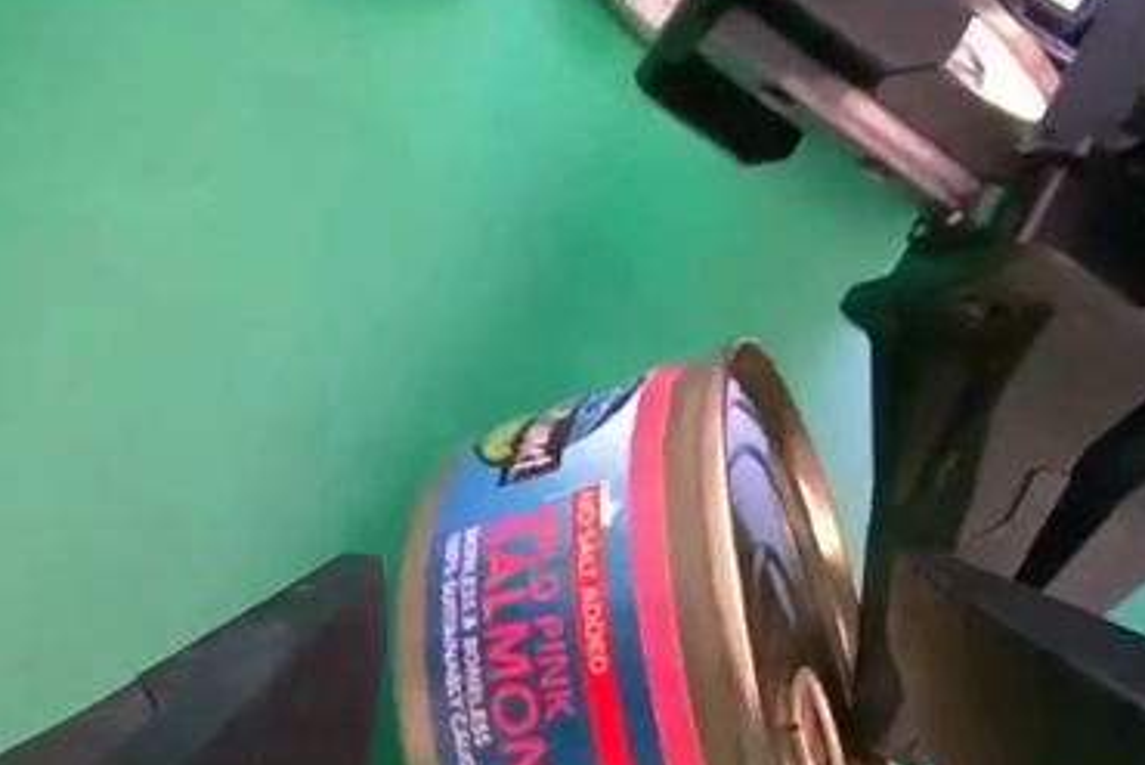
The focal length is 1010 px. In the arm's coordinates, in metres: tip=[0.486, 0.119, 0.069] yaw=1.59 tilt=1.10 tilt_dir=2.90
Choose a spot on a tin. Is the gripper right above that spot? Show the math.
Tin: pixel (629, 682)
Spot straight below the gripper: (639, 601)
Gap right in the image ≈ 0.002 m
Gap up in the image ≈ -0.007 m
Image right, in the arm's axes = (cos(yaw), sin(yaw)) = (cos(1.59), sin(1.59)) = (-0.019, 1.000)
Image up, in the arm's axes = (-sin(yaw), cos(yaw)) = (-1.000, -0.019)
Move = gap right × image right + gap up × image up = 0.002 × (-0.019, 1.000) + (-0.007) × (-1.000, -0.019) = (0.007, 0.002) m
Target = tip + move = (0.486, 0.119) + (0.007, 0.002) = (0.493, 0.121) m
Length of the move = √(0.007² + 0.002²) = 0.007 m
Lined up (within 0.02 m)? 0.007 < 0.02, so yes
